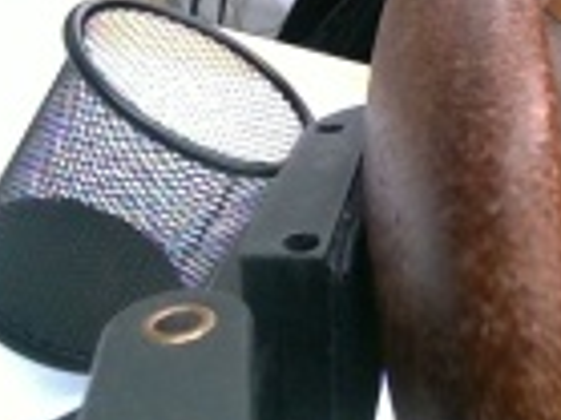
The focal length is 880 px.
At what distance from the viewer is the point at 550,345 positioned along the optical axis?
6.6 centimetres

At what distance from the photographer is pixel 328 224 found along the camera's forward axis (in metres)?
0.088

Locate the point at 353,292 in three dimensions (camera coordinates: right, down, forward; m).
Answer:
(0.007, 0.008, 0.087)

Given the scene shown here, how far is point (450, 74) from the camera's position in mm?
76

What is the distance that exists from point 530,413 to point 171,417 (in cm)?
2.6

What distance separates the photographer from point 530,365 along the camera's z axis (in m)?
0.066

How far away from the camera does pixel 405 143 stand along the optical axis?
0.078 metres

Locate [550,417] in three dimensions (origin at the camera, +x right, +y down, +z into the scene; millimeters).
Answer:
(21, 16, 66)

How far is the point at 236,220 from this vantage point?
291 millimetres

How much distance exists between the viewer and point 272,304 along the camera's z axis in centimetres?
8.5

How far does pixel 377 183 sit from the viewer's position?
0.271ft

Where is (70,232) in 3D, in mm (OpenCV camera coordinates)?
(-61, 6, 290)

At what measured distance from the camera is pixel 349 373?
0.087 metres
